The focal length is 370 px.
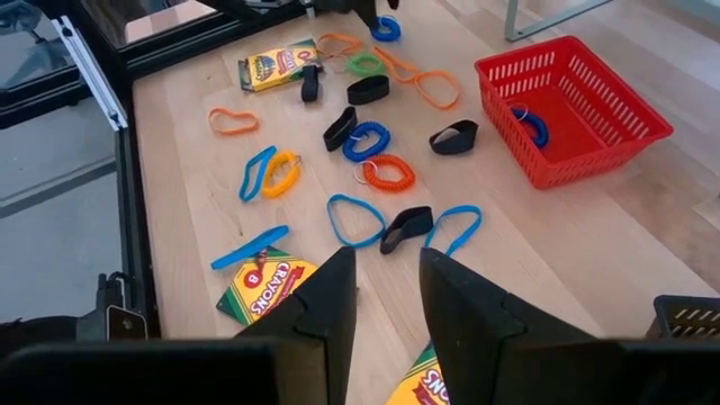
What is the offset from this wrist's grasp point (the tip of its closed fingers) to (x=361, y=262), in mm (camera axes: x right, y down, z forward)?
(-7, 38, 227)

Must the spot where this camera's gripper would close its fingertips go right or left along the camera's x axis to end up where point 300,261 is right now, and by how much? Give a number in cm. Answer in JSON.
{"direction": "left", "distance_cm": 6.3}

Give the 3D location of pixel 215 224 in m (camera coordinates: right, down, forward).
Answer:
(-0.150, 0.025, 0.384)

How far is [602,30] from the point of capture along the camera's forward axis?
18.41 inches

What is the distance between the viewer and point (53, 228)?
151.2cm

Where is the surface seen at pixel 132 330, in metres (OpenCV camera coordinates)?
(-0.186, 0.107, 0.298)

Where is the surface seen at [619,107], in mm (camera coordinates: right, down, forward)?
(248, -88, 343)

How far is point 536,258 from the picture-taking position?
316 mm

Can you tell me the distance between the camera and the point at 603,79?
354mm

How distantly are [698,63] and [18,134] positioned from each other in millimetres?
2662

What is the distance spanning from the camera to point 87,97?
0.541 m

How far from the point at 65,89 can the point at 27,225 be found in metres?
1.426

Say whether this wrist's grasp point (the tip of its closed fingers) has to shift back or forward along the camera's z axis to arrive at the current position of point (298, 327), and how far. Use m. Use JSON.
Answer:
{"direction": "back", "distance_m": 0.049}

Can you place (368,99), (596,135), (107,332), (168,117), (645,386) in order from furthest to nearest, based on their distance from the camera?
(168,117)
(368,99)
(596,135)
(107,332)
(645,386)

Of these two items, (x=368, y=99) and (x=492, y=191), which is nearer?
(x=492, y=191)

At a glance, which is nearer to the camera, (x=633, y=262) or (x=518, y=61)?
(x=633, y=262)

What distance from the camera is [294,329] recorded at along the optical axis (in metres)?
0.060

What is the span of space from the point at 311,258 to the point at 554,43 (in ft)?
1.104

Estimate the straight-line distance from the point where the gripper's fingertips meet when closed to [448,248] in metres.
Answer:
0.234

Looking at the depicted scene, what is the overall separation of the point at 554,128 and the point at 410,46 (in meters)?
0.226

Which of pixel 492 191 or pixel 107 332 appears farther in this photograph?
pixel 492 191

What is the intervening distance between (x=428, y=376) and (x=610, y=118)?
0.985 ft

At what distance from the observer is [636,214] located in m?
0.325

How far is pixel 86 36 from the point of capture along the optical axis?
489 millimetres

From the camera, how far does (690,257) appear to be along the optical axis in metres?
0.298

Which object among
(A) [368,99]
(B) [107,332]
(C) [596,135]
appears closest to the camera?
(B) [107,332]

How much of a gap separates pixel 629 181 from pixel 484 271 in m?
0.170
